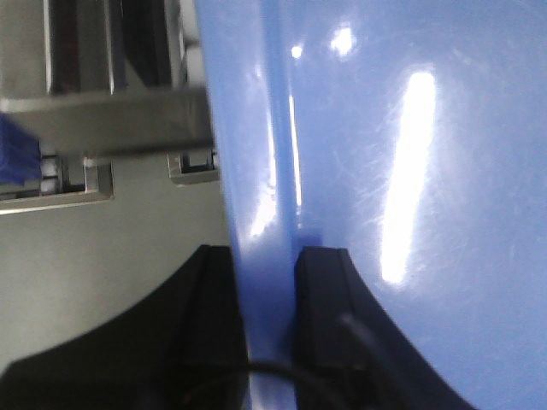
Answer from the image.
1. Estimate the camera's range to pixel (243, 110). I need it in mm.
98 millimeters.
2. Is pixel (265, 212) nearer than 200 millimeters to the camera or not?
Yes.
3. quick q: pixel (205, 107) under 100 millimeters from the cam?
No.
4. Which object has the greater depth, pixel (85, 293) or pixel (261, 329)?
Pixel (85, 293).
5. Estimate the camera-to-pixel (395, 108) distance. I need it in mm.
118 millimeters.
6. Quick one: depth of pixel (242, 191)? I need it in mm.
98 millimeters.
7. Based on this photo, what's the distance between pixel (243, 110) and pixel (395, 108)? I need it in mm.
46 millimeters.
